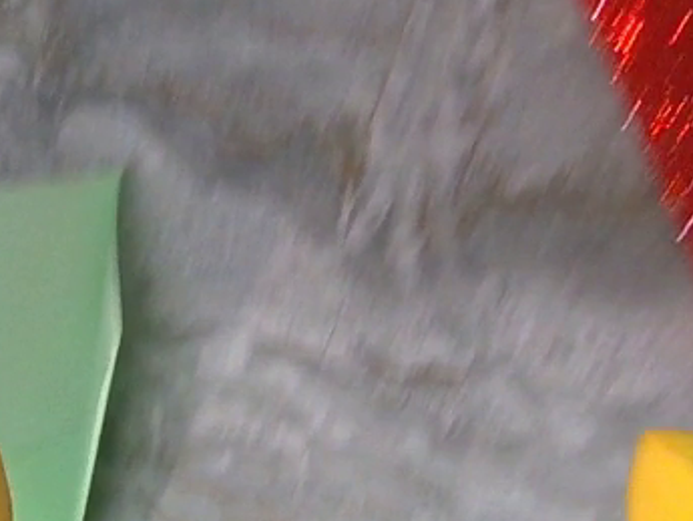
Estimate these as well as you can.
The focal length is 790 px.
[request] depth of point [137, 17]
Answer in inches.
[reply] Close to 14.1in.
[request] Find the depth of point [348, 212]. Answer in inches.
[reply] Close to 11.1in.
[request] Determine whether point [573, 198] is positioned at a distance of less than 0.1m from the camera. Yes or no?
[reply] No.
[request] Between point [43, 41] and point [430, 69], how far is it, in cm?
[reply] roughly 21.8cm
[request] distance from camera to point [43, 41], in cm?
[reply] About 38.5cm.
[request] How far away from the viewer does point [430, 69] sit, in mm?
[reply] Estimated at 279mm.
